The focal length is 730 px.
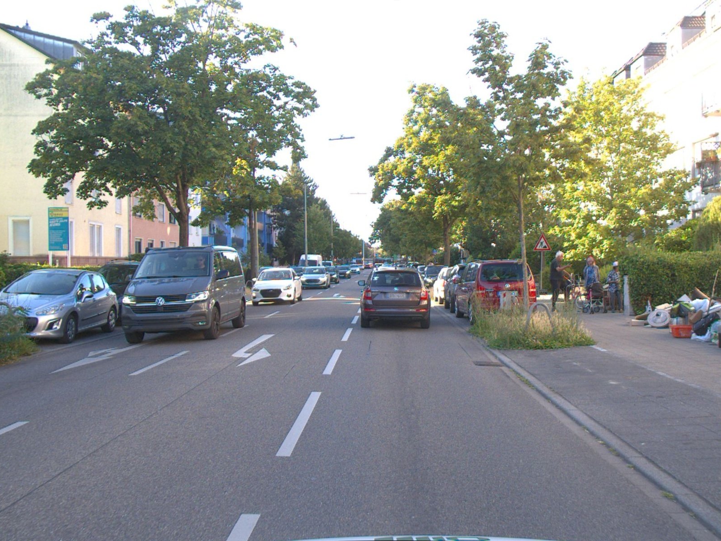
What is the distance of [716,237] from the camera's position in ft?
79.6

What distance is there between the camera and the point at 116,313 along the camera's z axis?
62.1 feet

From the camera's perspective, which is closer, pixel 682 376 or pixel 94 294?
pixel 682 376

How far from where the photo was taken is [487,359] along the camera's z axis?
12.2m

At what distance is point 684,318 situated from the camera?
14.7m

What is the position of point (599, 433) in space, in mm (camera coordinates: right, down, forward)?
(2281, 1486, 6866)

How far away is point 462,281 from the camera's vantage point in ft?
69.5

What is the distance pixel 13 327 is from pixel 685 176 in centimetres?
2431

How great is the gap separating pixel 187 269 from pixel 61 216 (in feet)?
70.6

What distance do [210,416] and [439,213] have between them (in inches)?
1062

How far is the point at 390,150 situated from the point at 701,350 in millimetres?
24963

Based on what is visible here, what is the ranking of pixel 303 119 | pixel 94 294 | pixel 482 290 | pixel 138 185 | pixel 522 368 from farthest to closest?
pixel 303 119 > pixel 138 185 > pixel 482 290 > pixel 94 294 > pixel 522 368

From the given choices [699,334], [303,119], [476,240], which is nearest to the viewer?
[699,334]

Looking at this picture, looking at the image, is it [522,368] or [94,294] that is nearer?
[522,368]

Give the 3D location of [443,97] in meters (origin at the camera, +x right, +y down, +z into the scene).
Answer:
(1.88, -3.74, 16.43)

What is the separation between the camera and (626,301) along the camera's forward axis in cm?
2034

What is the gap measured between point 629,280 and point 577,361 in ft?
30.9

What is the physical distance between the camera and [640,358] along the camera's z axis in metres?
11.5

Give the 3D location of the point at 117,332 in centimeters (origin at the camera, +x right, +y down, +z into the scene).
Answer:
(-609, 147, 1855)

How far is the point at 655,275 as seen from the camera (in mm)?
19480

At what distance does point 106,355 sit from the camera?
13.2 metres

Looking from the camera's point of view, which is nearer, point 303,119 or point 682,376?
point 682,376

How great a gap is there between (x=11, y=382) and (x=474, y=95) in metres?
10.2
